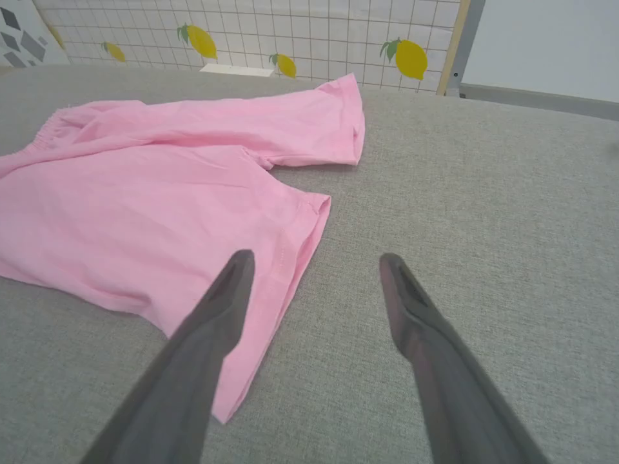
measured depth of point [263, 288] ... 202 mm.
measured depth of point [325, 242] ... 232 mm.
measured depth of point [569, 441] ... 155 mm.
measured depth of point [544, 76] ... 899 mm.
measured depth of point [213, 376] ... 74 mm.
